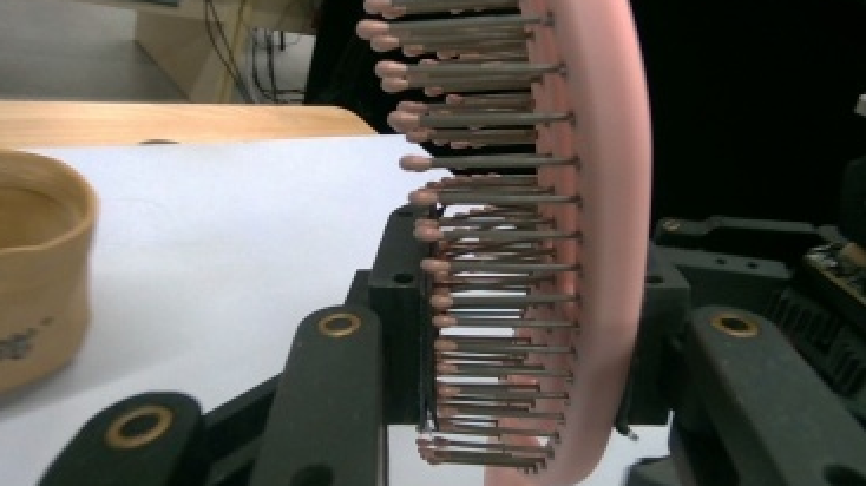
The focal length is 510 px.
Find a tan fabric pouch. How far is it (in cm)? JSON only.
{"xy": [10, 270], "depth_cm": 17.2}
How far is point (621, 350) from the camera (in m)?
0.073
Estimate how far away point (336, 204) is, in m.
0.416
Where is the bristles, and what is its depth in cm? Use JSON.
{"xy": [487, 225], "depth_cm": 8.6}
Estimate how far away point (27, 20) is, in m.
1.638
